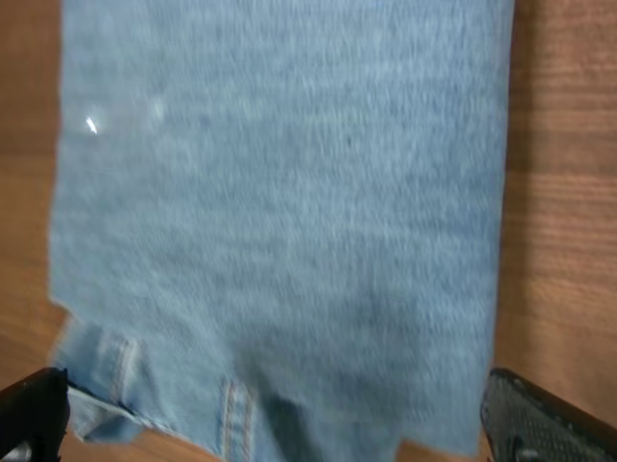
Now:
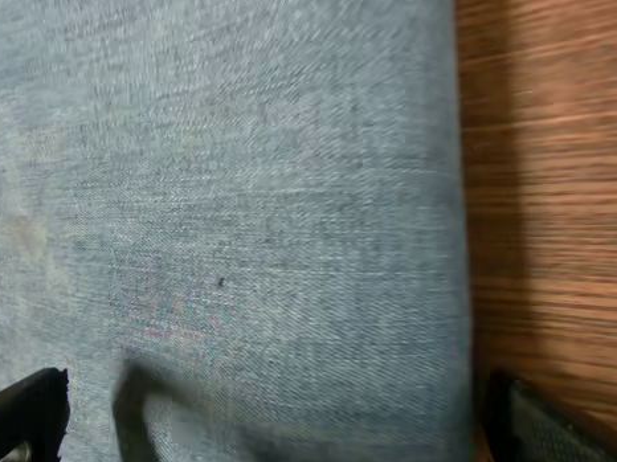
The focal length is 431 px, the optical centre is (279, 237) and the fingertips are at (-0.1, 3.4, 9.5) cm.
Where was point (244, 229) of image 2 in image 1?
[372, 103]
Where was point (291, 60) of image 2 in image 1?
out of view
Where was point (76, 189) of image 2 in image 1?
[206, 77]
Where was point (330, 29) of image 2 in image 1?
out of view
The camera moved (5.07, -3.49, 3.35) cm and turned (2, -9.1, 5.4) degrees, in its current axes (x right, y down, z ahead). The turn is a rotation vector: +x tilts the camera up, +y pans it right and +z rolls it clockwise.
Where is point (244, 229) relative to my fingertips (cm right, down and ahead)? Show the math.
In image 1: (372, 103)
Lens distortion: small
Corrected for the turn = (372, 103) rotated by (-2, 9.1, -5.4) degrees = (432, 102)
Disparity in x = 432 − 244 = 188 px
Pixels from centre = 432 − 279 = 153 px
Depth = (focal length × move right − pixels from centre × move ahead) ÷ disparity = (431 × 5.07 − 153 × 3.35) ÷ 188 = (2185.17 − 512.55) ÷ 188 = 1672.62 ÷ 188 = 8.9 cm
Right of the camera = (x − centre x) × depth ÷ focal length = (244 − 279) × 8.9 ÷ 431 = -0.7 cm
Down from the camera = (y − centre y) × depth ÷ focal length = (229 − 237) × 8.9 ÷ 431 = -0.2 cm
Offset = (right, down, depth) − fingertips = (-0.7, -0.2, 8.9) − (-0.1, 3.4, 9.5) = (-0.6, -3.6, -0.6) cm
Would the fingertips close on that exact spot? no
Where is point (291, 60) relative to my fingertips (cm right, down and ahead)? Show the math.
In image 1: out of view, so can't triangulate
Estimated depth ≈ 8.4 cm
Right of the camera = (x − centre x) × depth ÷ focal length = (291 − 279) × 8.4 ÷ 431 = 0.2 cm
Down from the camera = (y − centre y) × depth ÷ focal length = (60 − 237) × 8.4 ÷ 431 = -3.4 cm
Offset = (right, down, depth) − fingertips = (0.2, -3.4, 8.4) − (-0.1, 3.4, 9.5) = (0.3, -6.8, -1.1) cm
Would the fingertips close on that exact spot? no
